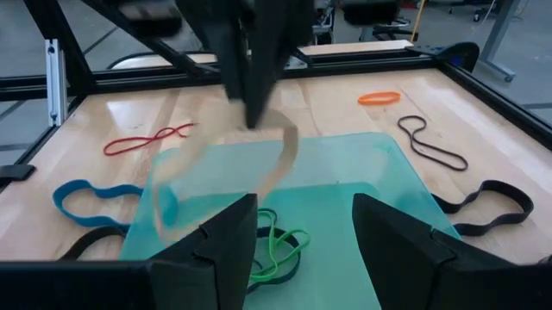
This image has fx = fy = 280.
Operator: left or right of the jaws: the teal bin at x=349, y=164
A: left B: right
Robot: B
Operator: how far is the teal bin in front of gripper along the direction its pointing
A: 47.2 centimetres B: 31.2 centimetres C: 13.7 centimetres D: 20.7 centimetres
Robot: D
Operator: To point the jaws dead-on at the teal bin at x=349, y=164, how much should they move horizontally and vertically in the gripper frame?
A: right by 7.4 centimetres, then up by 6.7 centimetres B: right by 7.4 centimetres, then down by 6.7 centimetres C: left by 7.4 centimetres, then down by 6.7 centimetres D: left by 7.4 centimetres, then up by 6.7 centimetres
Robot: B
